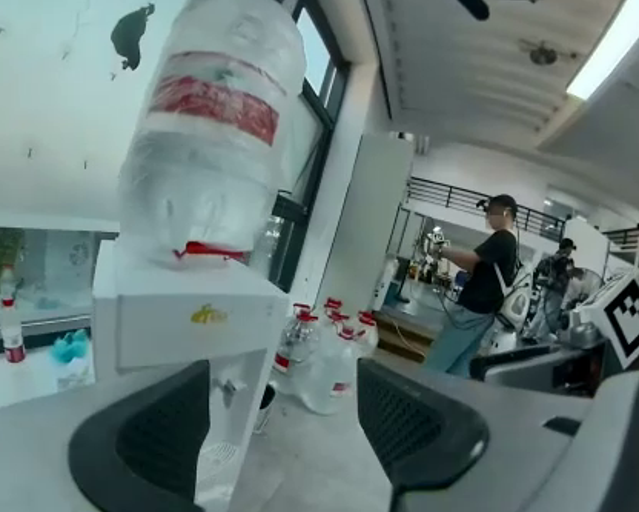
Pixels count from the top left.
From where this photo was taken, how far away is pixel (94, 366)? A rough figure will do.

Approximately 188 mm.

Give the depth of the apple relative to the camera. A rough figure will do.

No apple visible.

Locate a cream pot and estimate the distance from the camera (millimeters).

Not in frame.

